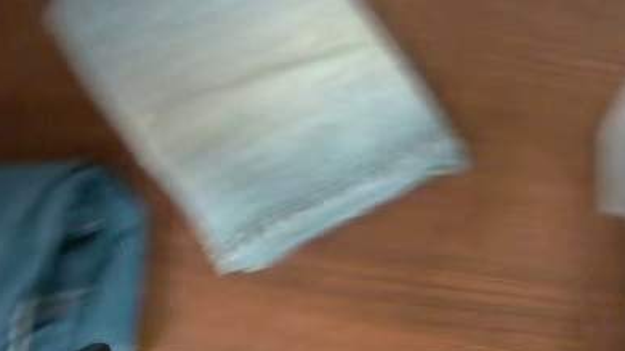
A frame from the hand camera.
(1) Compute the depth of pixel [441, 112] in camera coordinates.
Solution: It's 341 mm away.
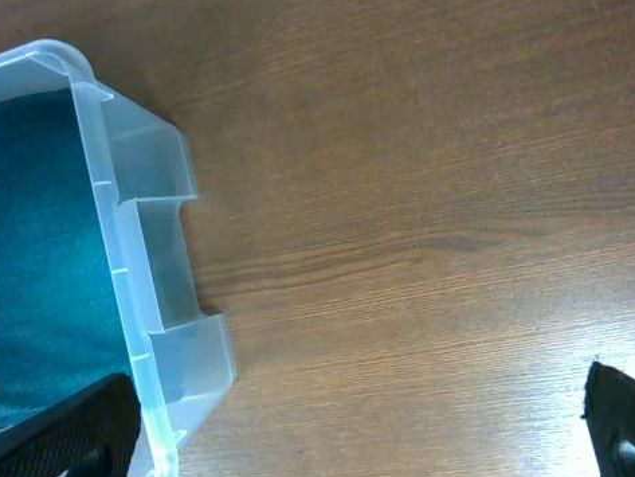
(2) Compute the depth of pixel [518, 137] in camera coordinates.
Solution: It's 326 mm away.
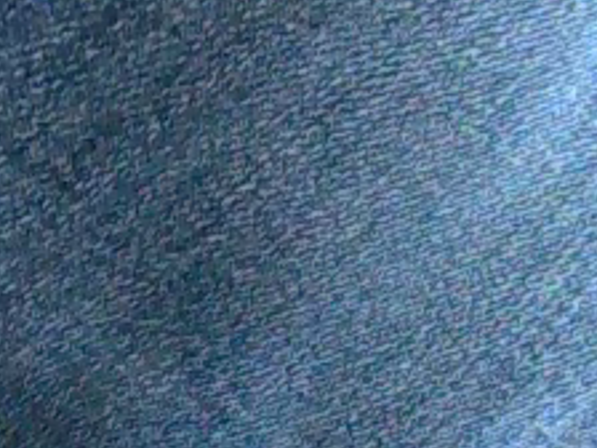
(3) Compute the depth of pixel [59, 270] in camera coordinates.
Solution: It's 81 mm away.
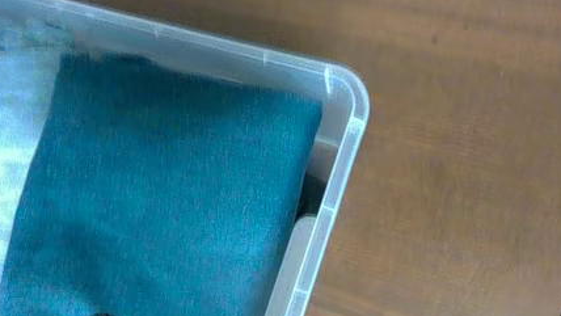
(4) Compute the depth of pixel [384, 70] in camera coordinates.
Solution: It's 410 mm away.
